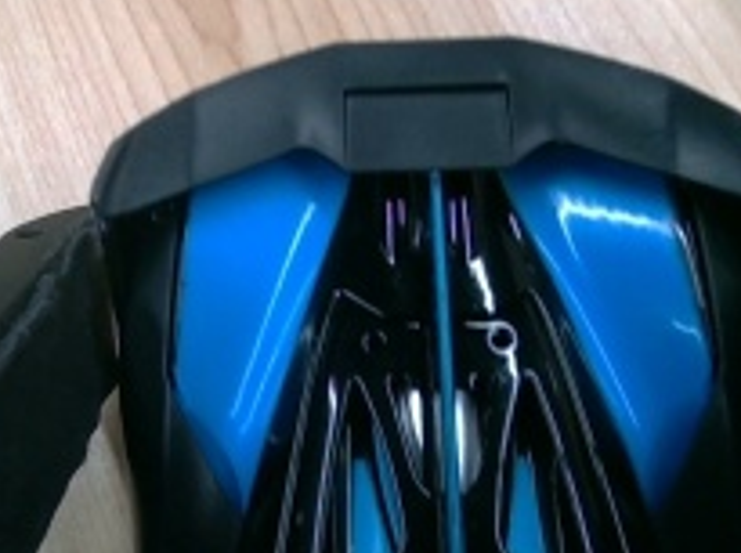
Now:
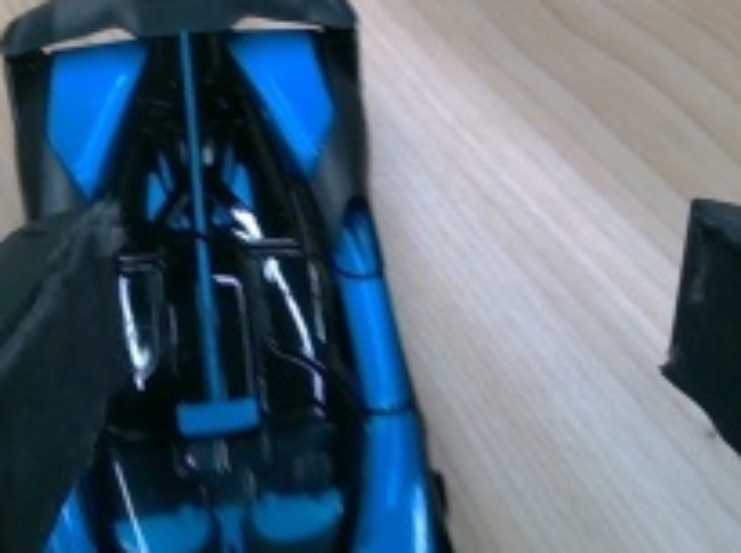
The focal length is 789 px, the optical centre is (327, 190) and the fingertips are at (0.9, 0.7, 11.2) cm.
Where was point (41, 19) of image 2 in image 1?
[175, 135]
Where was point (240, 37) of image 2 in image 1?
[530, 171]
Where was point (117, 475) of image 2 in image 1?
out of view
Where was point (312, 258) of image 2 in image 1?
out of view
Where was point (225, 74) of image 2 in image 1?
[494, 242]
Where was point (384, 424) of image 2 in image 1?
out of view
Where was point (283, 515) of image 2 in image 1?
out of view
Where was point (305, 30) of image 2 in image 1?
[661, 172]
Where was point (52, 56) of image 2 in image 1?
[187, 194]
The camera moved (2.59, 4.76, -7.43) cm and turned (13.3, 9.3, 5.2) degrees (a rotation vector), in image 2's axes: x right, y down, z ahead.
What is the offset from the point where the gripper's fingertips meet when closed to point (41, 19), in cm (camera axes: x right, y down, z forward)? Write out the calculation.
Match in image 1: (175, 135)
Lens distortion: small
With the camera's turn undone = (175, 135) rotated by (-13.3, -9.3, -5.2) degrees = (37, 342)
Disparity in y = 342 - 19 = 323 px
Pixels from centre = 342 - 190 = 152 px
Depth = (focal length * move down - pixels from centre * move ahead) / disparity = (789 * 4.76 - 152 * (-7.43)) / 323 = (3755.64 - (-1129.36)) / 323 = 4885 / 323 = 15.1 cm
Right of the camera = (x - centre x) * depth / focal length = (41 - 327) * 15.1 / 789 = -5.5 cm
Down from the camera = (y - centre y) * depth / focal length = (19 - 190) * 15.1 / 789 = -3.3 cm
Offset = (right, down, depth) - fingertips = (-5.5, -3.3, 15.1) - (0.9, 0.7, 11.2) = (-6.4, -4.0, 3.9) cm
Would closing now pinch that exact spot? no
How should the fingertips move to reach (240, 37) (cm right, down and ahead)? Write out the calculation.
Match in image 1: (530, 171)
Lens distortion: small
With the camera's turn undone = (530, 171) rotated by (-13.3, -9.3, -5.2) degrees = (406, 342)
Disparity in y = 342 - 37 = 305 px
Pixels from centre = 342 - 190 = 152 px
Depth = (focal length * move down - pixels from centre * move ahead) / disparity = (789 * 4.76 - 152 * (-7.43)) / 305 = (3755.64 - (-1129.36)) / 305 = 4885 / 305 = 16.0 cm
Right of the camera = (x - centre x) * depth / focal length = (240 - 327) * 16.0 / 789 = -1.8 cm
Down from the camera = (y - centre y) * depth / focal length = (37 - 190) * 16.0 / 789 = -3.1 cm
Offset = (right, down, depth) - fingertips = (-1.8, -3.1, 16.0) - (0.9, 0.7, 11.2) = (-2.7, -3.8, 4.8) cm
Would closing now pinch that exact spot? no
